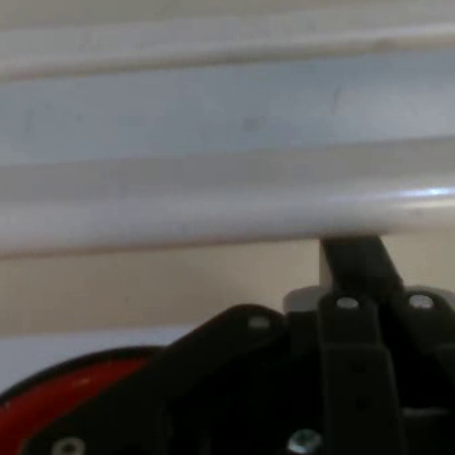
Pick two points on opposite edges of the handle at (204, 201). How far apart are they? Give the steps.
True span ≈ 2.0 cm
Opposite edges: (201, 156), (207, 243)
Span in pixels = √((207 - 201)² + (243 - 156)²) = 87 px
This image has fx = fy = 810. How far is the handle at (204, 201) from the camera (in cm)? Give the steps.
Depth = focal length · true span / span in pixels = 810 · 2.0 / 87 = 18.6 cm
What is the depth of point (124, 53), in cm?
14.9
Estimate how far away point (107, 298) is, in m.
0.30
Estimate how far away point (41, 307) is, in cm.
30.4
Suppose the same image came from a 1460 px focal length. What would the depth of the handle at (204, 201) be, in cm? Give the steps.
Depth = focal length · true span / span in pixels = 1460 · 2.0 / 87 = 33.6 cm
